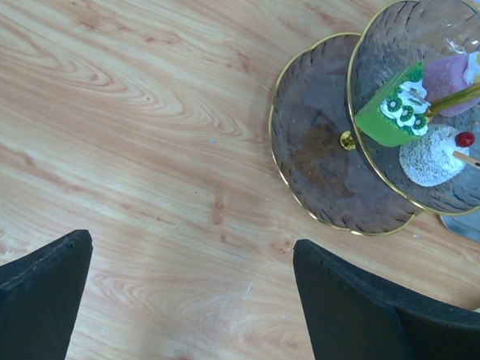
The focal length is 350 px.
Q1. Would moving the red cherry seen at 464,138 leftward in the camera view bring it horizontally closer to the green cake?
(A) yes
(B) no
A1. (A) yes

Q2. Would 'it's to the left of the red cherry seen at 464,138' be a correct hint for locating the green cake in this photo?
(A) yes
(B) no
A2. (A) yes

